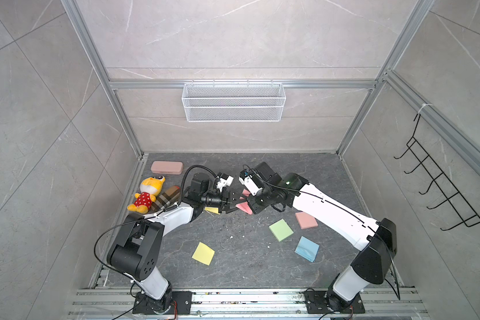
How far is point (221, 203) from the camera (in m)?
0.750
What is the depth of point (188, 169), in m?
0.779
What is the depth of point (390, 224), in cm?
45.2
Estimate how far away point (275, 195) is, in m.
0.558
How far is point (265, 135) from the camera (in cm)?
119.4
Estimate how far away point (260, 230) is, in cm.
93.0
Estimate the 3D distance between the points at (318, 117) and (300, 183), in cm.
68.5
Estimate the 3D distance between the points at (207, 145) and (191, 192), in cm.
55.6
